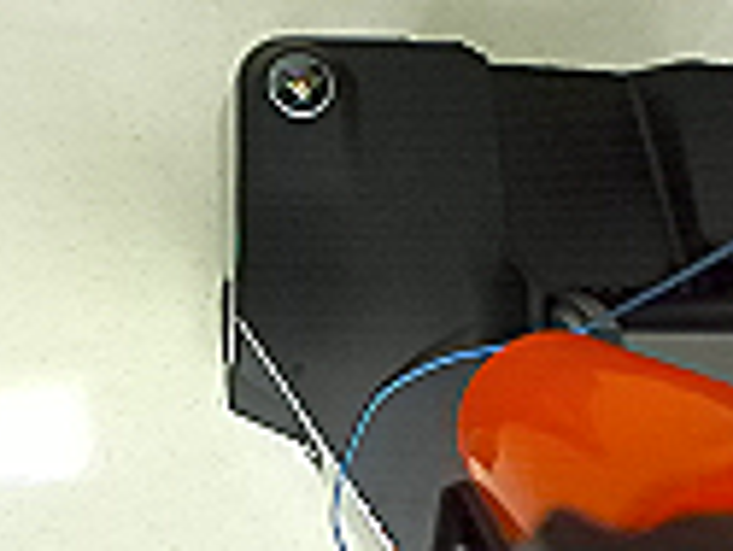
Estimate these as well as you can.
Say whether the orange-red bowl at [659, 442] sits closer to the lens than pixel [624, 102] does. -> Yes.
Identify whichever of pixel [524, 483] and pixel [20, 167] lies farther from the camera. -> pixel [20, 167]
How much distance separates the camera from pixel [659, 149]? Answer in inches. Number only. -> 20.5
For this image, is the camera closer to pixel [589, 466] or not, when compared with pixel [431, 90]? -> Yes.
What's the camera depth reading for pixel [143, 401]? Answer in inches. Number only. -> 26.9
